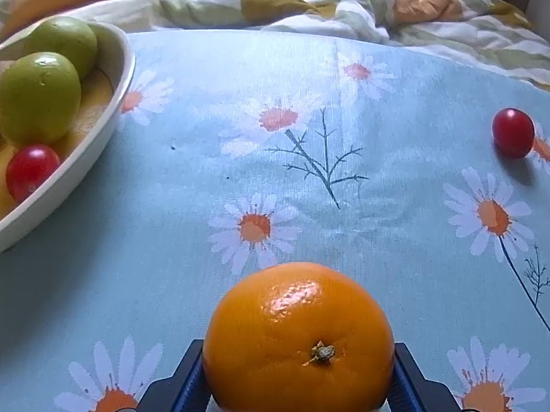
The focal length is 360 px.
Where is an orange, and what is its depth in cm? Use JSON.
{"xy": [297, 356], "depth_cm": 8.3}
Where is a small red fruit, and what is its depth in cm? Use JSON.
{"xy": [512, 126], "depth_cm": 18.8}
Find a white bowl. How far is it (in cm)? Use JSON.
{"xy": [115, 58], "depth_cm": 17.6}
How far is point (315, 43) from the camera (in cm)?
23.7
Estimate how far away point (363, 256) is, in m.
0.161
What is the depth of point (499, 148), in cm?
20.5
